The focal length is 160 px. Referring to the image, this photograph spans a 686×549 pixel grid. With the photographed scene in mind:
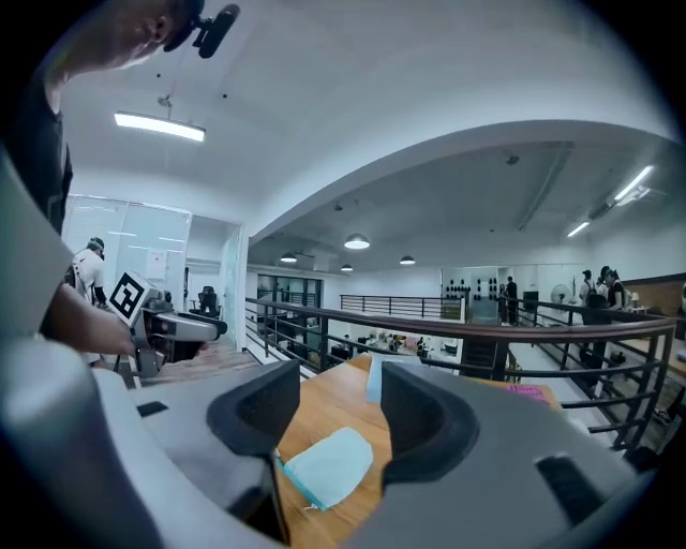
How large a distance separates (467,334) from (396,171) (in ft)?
3.999

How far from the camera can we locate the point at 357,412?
438 millimetres

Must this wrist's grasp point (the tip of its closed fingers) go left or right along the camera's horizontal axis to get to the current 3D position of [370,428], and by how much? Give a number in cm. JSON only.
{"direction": "right", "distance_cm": 8.7}

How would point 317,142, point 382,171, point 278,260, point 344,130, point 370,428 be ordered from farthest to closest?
point 278,260, point 317,142, point 344,130, point 382,171, point 370,428

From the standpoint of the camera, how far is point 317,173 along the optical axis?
1.479 metres

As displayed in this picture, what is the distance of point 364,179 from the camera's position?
123.6 cm

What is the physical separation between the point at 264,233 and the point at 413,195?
3225 mm

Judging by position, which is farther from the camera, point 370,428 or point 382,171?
point 382,171

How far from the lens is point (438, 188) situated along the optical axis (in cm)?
287.2

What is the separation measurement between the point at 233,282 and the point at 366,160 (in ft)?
9.121

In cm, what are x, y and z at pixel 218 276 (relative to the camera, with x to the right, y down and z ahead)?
(-370.2, -10.9, 411.3)

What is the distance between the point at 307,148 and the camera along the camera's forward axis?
1696mm

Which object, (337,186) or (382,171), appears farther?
(337,186)

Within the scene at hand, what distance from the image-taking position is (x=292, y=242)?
5.527 metres

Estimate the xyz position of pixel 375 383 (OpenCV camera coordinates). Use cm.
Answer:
(12.1, 38.0, 52.8)

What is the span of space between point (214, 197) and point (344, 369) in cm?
312.0

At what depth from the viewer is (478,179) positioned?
7.666ft

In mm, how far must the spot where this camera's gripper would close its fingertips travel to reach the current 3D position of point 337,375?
697

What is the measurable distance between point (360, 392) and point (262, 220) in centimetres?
269.0

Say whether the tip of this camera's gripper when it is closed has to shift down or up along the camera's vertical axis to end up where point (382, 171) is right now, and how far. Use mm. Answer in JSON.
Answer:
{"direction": "up", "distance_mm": 911}

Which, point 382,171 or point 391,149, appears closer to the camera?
point 391,149

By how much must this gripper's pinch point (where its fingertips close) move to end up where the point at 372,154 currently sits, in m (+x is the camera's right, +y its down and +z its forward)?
(0.233, -1.003, 0.933)

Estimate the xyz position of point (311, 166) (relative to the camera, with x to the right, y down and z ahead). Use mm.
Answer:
(-352, -1272, 1584)

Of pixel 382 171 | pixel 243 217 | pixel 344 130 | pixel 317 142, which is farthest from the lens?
pixel 243 217

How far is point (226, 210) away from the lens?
2281 millimetres

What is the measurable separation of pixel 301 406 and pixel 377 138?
66.56 inches

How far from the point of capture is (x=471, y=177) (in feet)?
7.693
